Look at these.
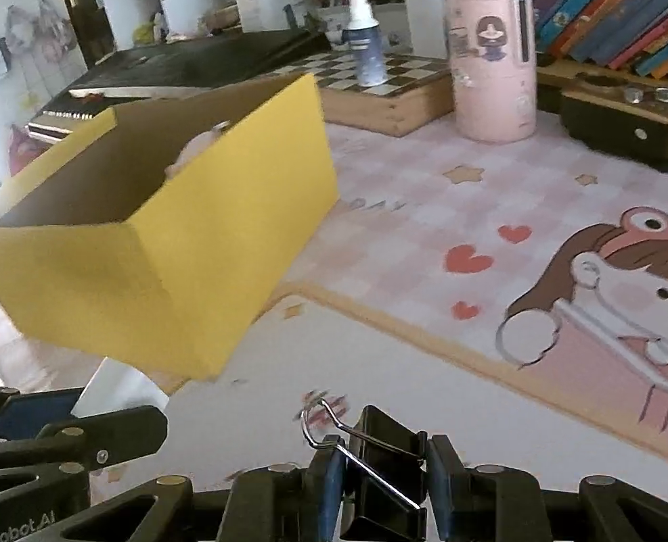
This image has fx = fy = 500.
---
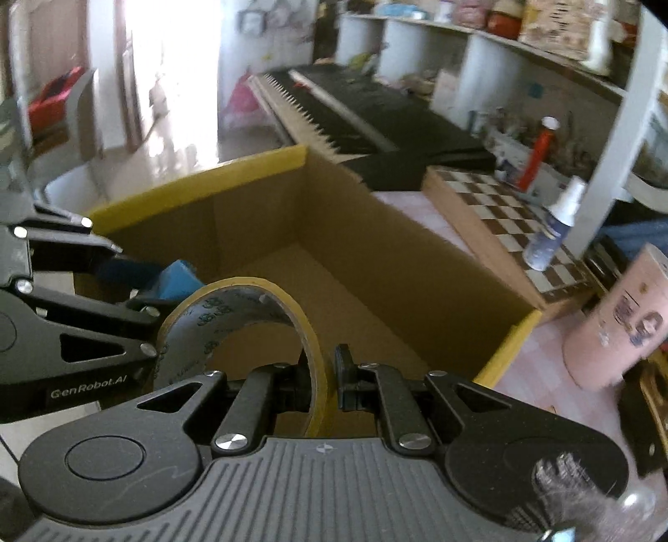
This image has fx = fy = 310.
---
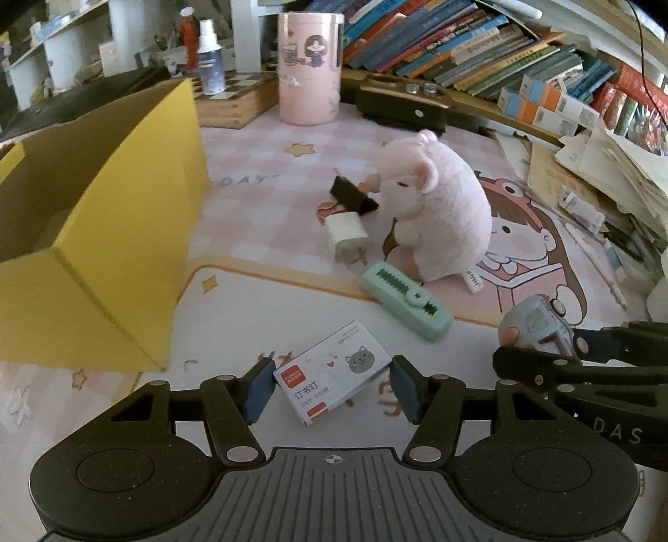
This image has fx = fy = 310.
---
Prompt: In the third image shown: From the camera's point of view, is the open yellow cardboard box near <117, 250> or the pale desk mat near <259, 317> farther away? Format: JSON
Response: {"estimate": "pale desk mat"}

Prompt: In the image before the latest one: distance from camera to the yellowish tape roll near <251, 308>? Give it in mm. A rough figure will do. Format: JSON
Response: {"estimate_mm": 135}

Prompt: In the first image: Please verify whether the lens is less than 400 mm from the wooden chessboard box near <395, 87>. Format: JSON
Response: {"estimate": false}

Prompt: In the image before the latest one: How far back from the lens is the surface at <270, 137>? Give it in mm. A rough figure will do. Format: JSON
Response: {"estimate_mm": 2312}

